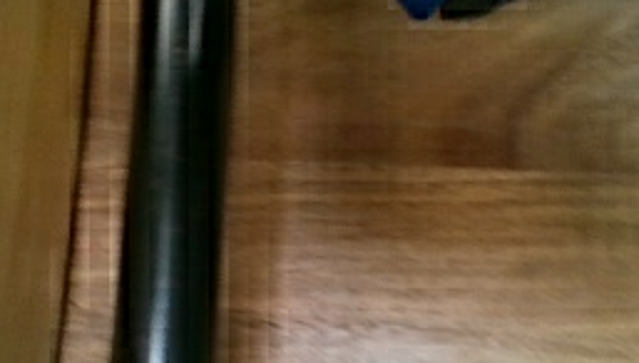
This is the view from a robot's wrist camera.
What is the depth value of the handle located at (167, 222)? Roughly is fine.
153 millimetres.
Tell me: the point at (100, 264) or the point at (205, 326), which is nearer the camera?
The point at (205, 326).
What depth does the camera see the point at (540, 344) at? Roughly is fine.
209 millimetres.
